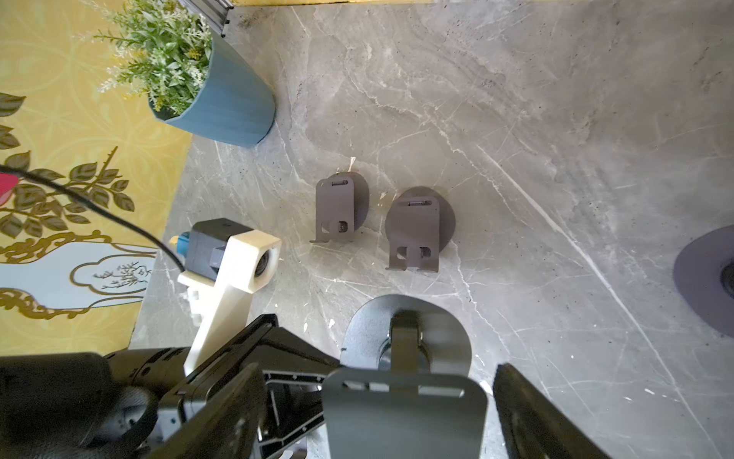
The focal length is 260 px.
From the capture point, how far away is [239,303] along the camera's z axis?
182 mm

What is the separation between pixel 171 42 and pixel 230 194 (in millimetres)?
209

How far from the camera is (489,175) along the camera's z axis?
29.2cm

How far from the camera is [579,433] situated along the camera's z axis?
63 millimetres

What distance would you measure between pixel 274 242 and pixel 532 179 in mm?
265

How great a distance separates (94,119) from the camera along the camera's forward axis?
0.47 m

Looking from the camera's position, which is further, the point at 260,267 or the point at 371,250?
the point at 371,250

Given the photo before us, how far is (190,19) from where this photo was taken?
0.32 meters

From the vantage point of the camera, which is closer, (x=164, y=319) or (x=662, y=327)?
(x=662, y=327)

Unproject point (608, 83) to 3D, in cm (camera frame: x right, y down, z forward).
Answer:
(24.6, -13.9, 25.7)

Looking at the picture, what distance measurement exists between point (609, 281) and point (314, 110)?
415 mm

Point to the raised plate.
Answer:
[405, 413]

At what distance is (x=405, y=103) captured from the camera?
0.34m

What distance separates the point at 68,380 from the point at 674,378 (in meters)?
0.42

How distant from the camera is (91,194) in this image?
0.49 m

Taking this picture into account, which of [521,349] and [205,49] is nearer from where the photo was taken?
[521,349]

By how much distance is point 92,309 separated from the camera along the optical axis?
0.53m

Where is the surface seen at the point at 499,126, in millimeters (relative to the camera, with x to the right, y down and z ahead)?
(153, -111, 294)
